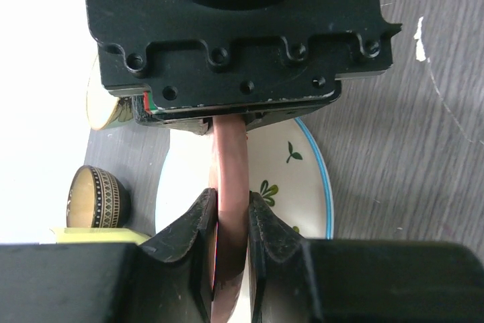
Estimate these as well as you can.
The fingertips would draw even with the plate at (288, 169) after a forward move of 2.1 inches.
Taken left-right from the claw, the plate at (288, 169) is located 1.7 inches right.
